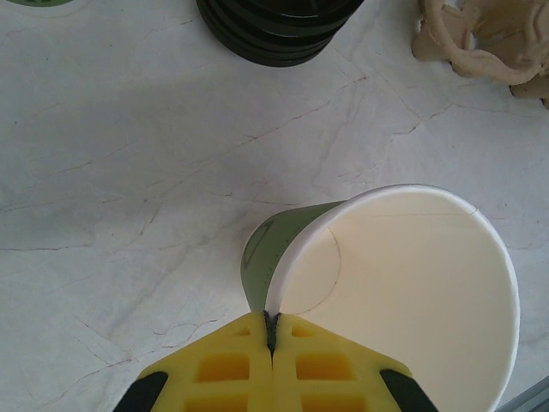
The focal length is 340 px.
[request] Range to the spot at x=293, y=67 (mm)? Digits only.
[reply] 224
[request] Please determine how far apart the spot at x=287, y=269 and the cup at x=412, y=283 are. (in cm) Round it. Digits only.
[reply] 8
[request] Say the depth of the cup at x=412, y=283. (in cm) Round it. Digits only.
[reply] 15
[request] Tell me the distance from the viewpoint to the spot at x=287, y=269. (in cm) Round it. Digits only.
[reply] 9
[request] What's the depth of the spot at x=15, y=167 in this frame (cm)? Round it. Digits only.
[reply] 17
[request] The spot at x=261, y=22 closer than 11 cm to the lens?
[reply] no
